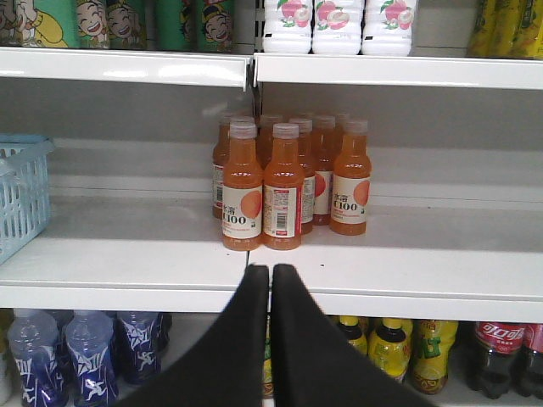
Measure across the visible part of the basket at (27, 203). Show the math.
Physical span ≈ 17.9 cm
Opposite edges: (27, 136), (27, 242)
Span in the image = 242 - 136 = 106 px
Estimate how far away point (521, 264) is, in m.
0.651
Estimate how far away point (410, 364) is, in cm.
78.7
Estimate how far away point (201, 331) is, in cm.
93.3
